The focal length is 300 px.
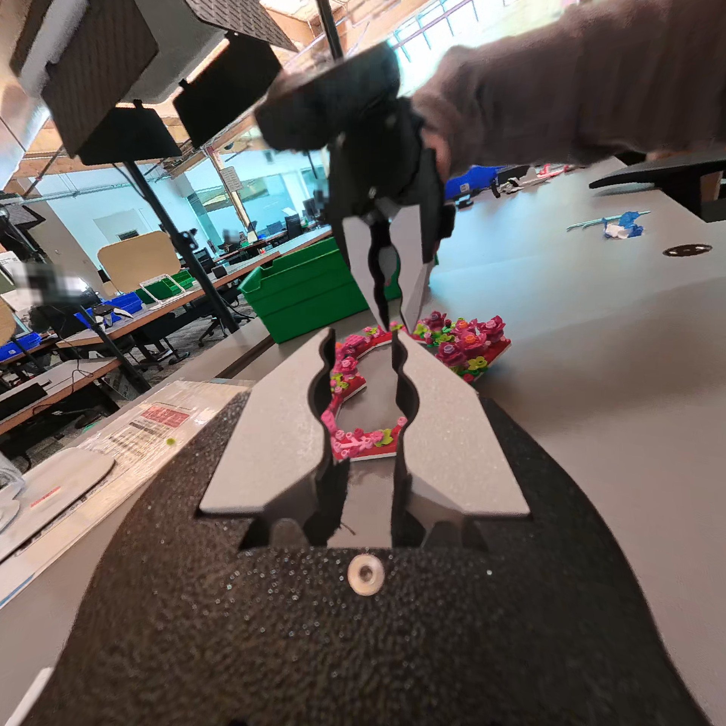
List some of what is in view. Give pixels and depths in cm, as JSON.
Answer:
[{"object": "plastic-covered printed sheet", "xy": [157, 420], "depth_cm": 38.9}, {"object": "green bin", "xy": [306, 290], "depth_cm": 45.0}, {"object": "grey table", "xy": [589, 353], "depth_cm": 23.6}]

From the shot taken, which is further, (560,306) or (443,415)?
(560,306)

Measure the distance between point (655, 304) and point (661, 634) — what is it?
0.838 feet

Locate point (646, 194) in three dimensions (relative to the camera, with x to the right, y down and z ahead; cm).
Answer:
(54.0, -32.1, 58.1)

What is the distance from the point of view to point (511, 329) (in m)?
0.300

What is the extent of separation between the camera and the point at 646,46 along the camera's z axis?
0.668 feet

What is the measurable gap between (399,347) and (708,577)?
143 millimetres

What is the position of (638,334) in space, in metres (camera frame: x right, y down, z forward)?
(0.213, -0.022, 0.236)

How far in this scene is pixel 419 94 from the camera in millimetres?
232

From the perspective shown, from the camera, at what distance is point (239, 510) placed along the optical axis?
0.206 feet

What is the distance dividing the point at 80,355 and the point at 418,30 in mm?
6677

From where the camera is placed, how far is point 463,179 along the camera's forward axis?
1.523m

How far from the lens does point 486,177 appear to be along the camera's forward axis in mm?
1491

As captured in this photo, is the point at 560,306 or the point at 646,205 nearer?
the point at 560,306

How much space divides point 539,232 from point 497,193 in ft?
2.496

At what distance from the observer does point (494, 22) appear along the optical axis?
15.014 feet

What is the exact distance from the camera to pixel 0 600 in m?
0.218

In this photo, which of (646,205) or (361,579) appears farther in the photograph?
(646,205)
